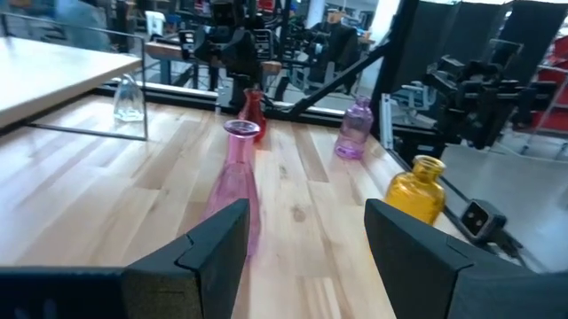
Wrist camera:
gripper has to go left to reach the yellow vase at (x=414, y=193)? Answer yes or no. No.
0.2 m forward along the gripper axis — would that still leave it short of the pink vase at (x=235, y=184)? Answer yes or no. No.
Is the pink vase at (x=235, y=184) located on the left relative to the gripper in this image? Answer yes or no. Yes.
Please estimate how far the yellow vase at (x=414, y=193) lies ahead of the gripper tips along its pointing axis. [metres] 0.192
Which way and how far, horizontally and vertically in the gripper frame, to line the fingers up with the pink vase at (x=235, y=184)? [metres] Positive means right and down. -0.060, 0.062
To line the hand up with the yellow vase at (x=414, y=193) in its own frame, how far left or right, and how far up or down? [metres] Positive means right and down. 0.133, 0.086
